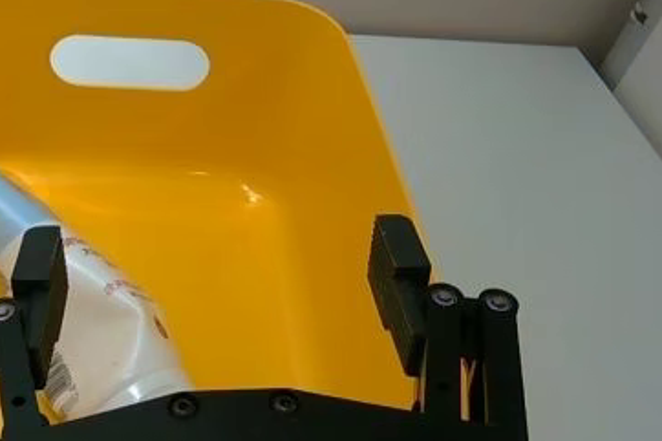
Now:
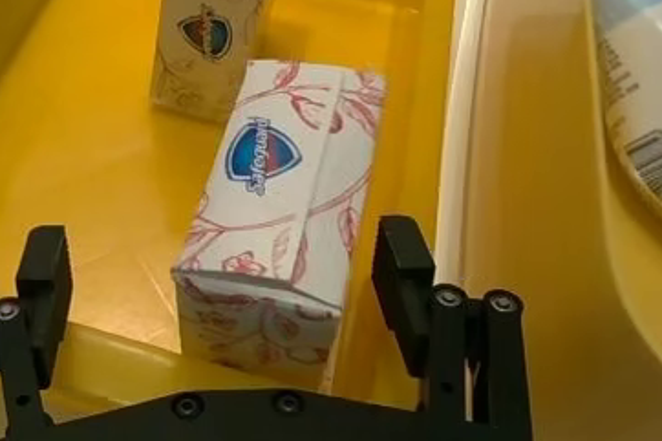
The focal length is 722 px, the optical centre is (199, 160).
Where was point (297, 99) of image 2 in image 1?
out of view
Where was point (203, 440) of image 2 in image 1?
on the gripper
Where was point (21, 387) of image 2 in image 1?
on the gripper
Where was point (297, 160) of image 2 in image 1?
out of view
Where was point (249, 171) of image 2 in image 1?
out of view
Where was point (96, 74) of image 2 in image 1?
out of view
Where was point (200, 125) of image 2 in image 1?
out of view
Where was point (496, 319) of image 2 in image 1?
on the gripper
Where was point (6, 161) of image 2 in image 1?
out of view
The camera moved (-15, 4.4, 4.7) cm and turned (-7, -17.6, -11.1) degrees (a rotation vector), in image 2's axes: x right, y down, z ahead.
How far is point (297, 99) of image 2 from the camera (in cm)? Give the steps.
In image 1: out of view, so can't triangulate
Depth ≈ 16.2 cm
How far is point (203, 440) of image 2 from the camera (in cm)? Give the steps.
In image 1: it moves with the camera, so can't triangulate
Depth ≈ 11.4 cm
